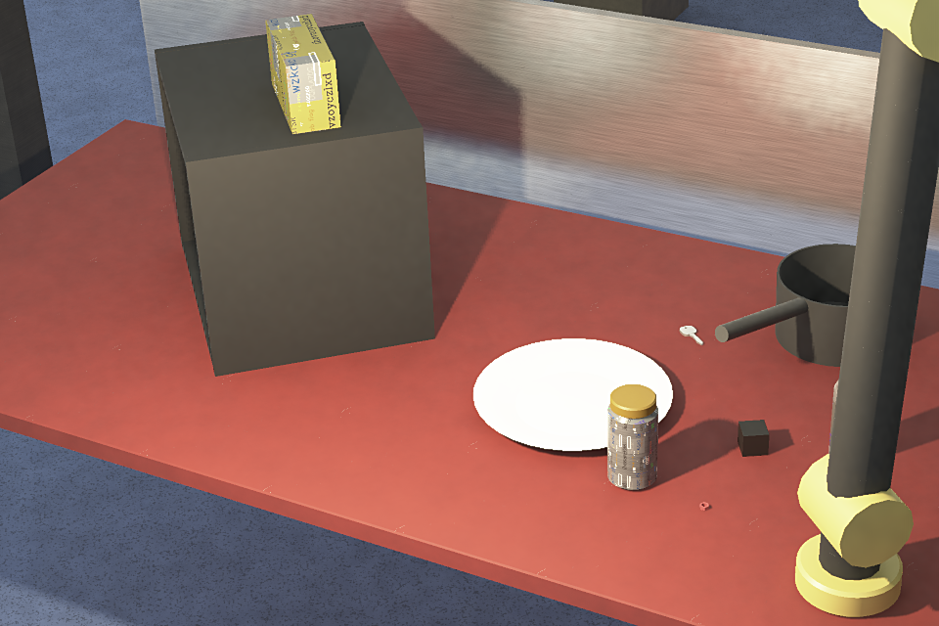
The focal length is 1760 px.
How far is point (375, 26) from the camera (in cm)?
288.5
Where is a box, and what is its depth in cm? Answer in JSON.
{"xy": [303, 73], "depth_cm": 224.4}
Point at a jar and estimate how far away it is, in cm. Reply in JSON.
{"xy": [632, 436], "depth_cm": 209.2}
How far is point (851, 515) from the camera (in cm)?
186.2
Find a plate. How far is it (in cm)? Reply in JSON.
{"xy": [562, 391], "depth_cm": 232.3}
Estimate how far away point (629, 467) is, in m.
2.116
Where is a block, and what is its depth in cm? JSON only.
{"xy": [753, 438], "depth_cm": 217.7}
